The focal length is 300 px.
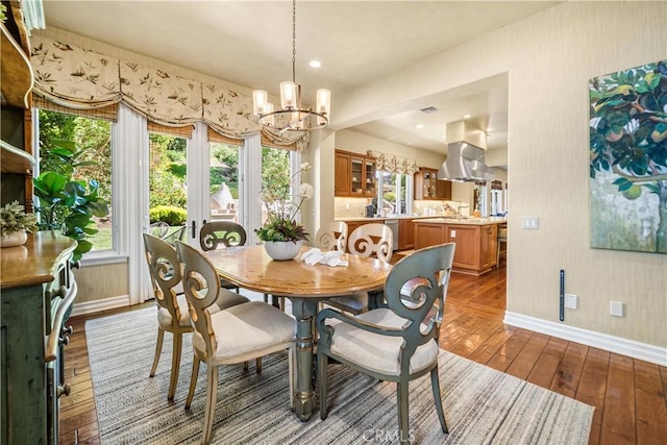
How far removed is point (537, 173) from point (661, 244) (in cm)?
98

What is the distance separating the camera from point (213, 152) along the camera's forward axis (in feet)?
13.6

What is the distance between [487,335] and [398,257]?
3.70 meters

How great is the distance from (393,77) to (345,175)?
2.74 metres

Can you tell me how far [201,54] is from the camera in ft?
11.4

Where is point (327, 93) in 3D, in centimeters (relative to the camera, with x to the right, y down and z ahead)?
(-5, -107, 250)

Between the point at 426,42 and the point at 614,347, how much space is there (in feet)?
10.5

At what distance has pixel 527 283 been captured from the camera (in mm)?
2865

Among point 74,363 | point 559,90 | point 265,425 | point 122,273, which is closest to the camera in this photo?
point 265,425

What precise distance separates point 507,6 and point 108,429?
407 cm

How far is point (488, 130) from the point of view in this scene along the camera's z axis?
6.45m

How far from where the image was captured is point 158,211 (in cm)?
373

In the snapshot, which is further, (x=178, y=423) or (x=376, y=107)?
(x=376, y=107)

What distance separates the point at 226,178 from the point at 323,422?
137 inches

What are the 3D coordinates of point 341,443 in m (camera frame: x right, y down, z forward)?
(0.04, 1.06, 1.46)

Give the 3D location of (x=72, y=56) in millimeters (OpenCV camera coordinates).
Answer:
(-2554, -1621, 2971)

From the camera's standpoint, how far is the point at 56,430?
43.2 inches

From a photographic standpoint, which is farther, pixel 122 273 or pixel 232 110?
pixel 232 110

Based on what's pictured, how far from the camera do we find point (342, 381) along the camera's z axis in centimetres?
197

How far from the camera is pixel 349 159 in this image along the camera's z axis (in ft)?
21.2

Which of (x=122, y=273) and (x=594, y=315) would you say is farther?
(x=122, y=273)

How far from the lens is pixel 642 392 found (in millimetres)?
1875

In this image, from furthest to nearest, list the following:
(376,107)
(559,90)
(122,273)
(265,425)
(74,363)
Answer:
(376,107)
(122,273)
(559,90)
(74,363)
(265,425)
